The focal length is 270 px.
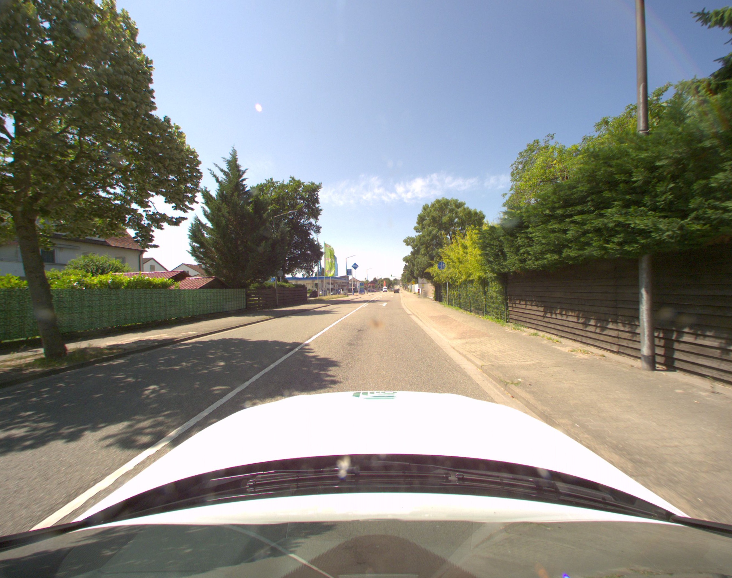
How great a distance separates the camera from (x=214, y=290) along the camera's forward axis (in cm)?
1772

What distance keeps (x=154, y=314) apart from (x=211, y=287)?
522cm

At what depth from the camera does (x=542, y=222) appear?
249 inches

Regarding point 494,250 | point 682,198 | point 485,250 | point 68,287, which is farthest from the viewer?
point 68,287

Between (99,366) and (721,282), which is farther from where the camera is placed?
(99,366)

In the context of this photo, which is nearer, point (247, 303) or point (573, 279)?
point (573, 279)

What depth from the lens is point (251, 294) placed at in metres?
20.8

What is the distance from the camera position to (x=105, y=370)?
5822 mm

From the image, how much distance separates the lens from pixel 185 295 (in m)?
14.2

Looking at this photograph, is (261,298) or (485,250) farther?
(261,298)

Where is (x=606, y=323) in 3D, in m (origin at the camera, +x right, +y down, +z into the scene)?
(4.76, 0.73, 5.54)

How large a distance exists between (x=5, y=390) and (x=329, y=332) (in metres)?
7.21

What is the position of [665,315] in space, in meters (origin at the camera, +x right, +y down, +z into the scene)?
(4.67, 0.44, 4.35)

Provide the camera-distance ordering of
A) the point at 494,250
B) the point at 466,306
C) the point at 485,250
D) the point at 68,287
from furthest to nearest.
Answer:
the point at 68,287, the point at 466,306, the point at 485,250, the point at 494,250

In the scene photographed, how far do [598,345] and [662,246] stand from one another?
278cm

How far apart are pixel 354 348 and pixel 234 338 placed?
191 inches

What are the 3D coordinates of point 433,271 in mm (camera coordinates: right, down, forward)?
(5080, -1252, 22435)

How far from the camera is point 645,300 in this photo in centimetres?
434

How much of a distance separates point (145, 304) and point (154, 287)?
0.84 m

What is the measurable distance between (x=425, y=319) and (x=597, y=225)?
887cm

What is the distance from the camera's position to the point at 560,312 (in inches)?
278

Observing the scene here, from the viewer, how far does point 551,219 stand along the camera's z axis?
231 inches

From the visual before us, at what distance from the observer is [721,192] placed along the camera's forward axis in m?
2.99
